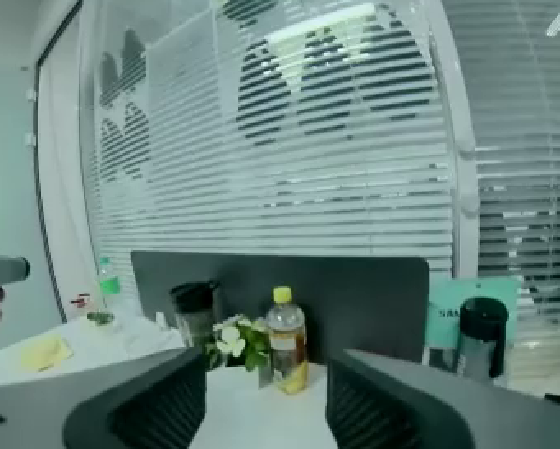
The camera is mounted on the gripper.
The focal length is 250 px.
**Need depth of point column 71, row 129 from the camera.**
1.198 metres, roughly.

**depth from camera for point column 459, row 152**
Point column 459, row 152 sits about 0.340 metres away.

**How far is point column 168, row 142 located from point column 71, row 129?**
1.144 metres or so.

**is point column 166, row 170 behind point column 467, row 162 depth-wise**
yep

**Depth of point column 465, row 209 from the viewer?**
I'd say 0.345 metres.

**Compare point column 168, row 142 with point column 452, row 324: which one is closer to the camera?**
Looks like point column 452, row 324.

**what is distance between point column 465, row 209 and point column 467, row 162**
About 0.076 metres apart.

